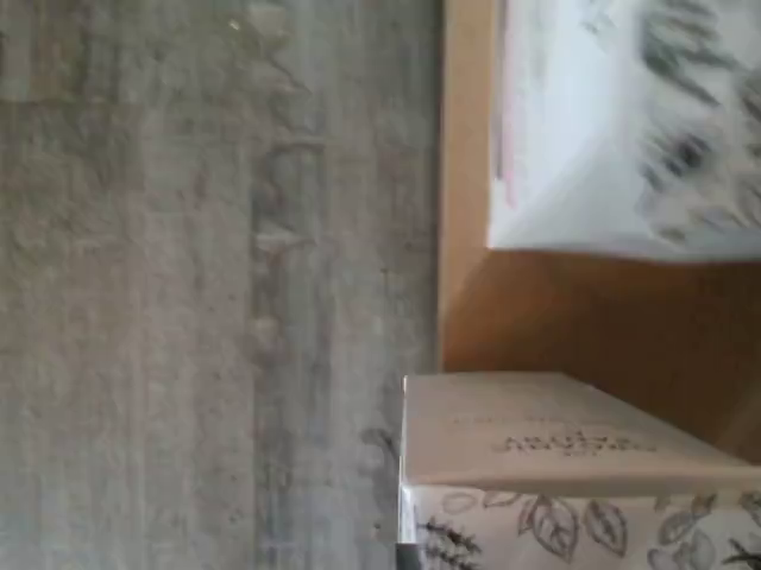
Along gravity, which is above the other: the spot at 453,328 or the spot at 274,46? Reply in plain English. The spot at 453,328 is higher.
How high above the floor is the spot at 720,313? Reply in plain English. Its height is 7.9 cm.
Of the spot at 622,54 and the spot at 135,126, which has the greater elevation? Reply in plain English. It's the spot at 622,54.
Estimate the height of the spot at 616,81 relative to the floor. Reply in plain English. It's 24.3 cm up.
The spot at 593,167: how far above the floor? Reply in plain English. Its height is 22.7 cm.
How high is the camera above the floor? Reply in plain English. It's 37.4 cm up.
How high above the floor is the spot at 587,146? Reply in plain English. It's 22.3 cm up.
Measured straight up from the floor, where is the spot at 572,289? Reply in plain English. It's 7.3 cm up.
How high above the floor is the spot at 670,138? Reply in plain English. It's 25.4 cm up.
